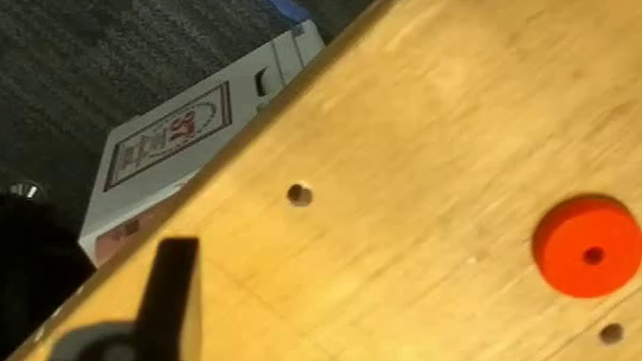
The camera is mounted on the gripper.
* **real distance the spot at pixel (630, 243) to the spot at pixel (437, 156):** 0.073 m
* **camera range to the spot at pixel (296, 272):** 0.313 m
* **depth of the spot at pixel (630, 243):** 0.304 m
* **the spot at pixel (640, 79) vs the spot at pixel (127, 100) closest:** The spot at pixel (640, 79)
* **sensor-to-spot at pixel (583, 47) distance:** 0.283 m
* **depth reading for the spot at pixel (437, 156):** 0.296 m
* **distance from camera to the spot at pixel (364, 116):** 0.289 m
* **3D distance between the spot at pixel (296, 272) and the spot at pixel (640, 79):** 0.133 m
